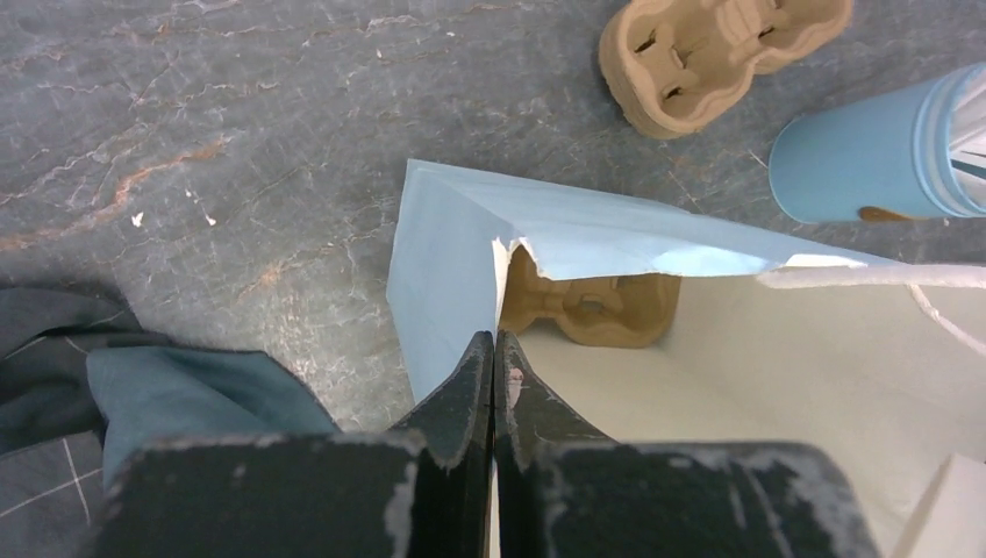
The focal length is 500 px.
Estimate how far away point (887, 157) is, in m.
0.373
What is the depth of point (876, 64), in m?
0.505
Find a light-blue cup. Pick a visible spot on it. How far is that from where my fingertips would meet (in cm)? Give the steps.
Where the fingertips would meet: pixel (494, 343), depth: about 14.9 cm
Light-blue cup: pixel (861, 157), depth: about 39.4 cm
Ahead = object depth - fingertip depth = 39.4 - 14.9 = 24.5 cm
Right of the fingertips: about 28.7 cm
Down from the fingertips: about -11.6 cm
Distance = sqrt(ahead^2 + right^2 + down^2) = sqrt(24.5^2 + 28.7^2 + (-11.6)^2) = 39.5 cm
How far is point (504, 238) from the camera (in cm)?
13.7
